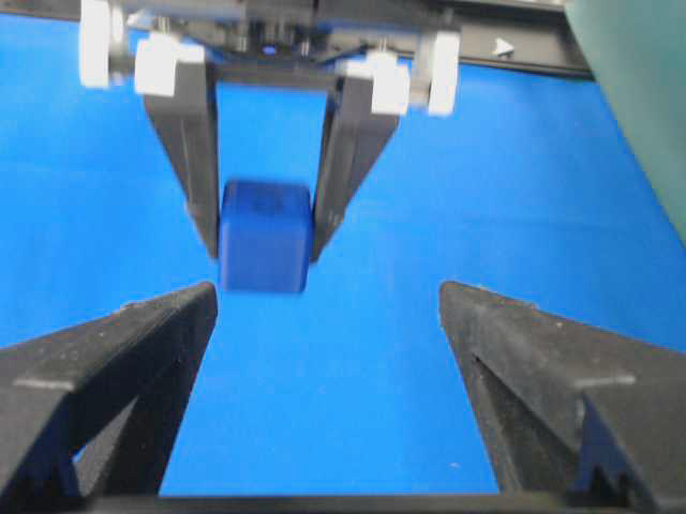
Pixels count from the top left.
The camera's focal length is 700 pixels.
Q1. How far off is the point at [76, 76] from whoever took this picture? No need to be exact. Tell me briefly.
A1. The point at [76, 76] is at a depth of 644mm.

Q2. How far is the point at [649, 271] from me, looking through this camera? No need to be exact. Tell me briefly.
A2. The distance between the lens and the point at [649, 271] is 566mm.

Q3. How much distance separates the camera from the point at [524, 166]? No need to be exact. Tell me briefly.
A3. The point at [524, 166] sits 642mm from the camera.

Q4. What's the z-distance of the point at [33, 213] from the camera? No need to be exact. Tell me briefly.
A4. The camera is separated from the point at [33, 213] by 512mm.

